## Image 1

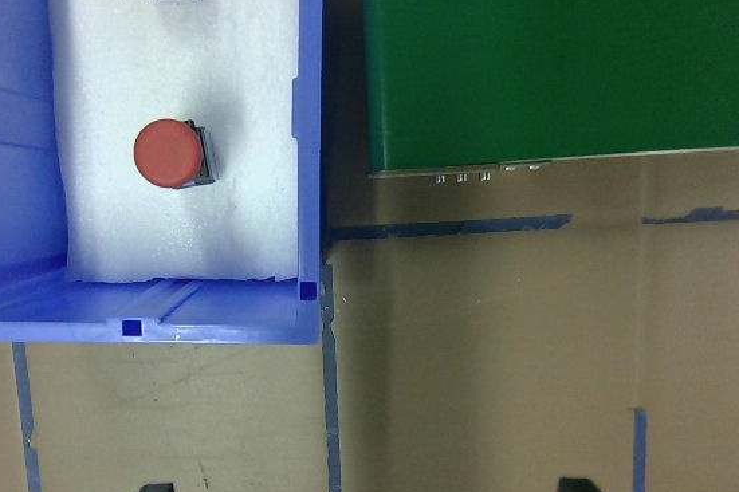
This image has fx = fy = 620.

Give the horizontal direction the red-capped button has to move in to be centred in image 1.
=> Right.
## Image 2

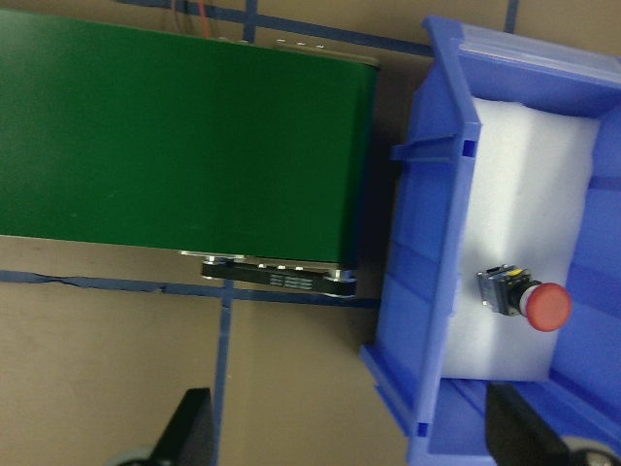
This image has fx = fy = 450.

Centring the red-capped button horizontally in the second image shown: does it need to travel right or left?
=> Left.
